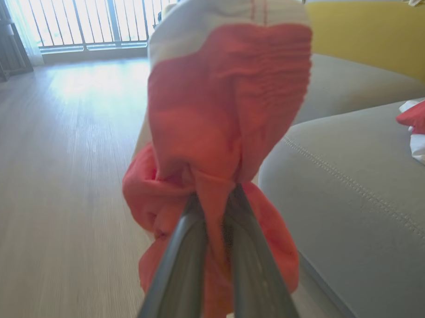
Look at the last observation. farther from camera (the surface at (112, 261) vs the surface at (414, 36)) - the surface at (414, 36)
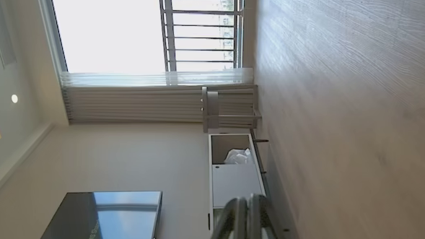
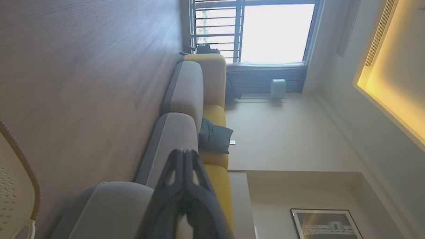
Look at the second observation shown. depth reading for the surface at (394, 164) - 89.9 centimetres
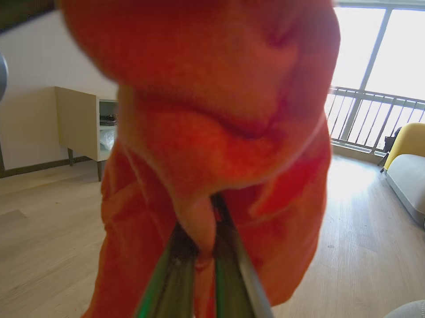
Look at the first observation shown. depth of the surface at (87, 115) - 148.1 centimetres
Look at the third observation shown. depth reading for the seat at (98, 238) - 54.7 centimetres
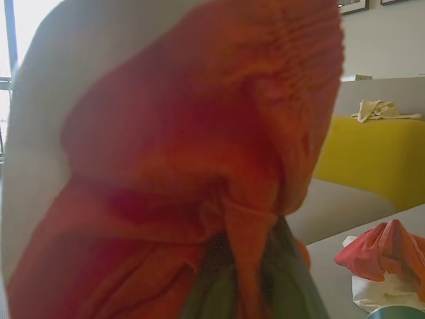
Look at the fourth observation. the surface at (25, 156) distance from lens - 121.3 centimetres
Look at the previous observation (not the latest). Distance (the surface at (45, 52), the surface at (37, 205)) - 84.4 centimetres
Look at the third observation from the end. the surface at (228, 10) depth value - 342.5 centimetres
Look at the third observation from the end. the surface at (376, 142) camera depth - 256.3 centimetres
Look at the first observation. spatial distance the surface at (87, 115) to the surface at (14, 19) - 187.6 centimetres
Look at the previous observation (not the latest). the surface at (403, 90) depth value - 278.2 centimetres
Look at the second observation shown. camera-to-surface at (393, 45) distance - 91.1 centimetres
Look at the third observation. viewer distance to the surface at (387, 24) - 273.5 centimetres
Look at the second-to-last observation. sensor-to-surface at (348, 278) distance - 88.8 centimetres
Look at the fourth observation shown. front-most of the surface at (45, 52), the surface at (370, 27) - the surface at (45, 52)
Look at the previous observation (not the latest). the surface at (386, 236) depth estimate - 123.5 centimetres
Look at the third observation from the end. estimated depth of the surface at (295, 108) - 345.3 centimetres
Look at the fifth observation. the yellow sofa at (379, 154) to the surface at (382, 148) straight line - 2.8 centimetres
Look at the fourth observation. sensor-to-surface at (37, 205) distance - 98.2 centimetres
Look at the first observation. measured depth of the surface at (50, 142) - 119.5 centimetres
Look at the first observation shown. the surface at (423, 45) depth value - 89.6 centimetres
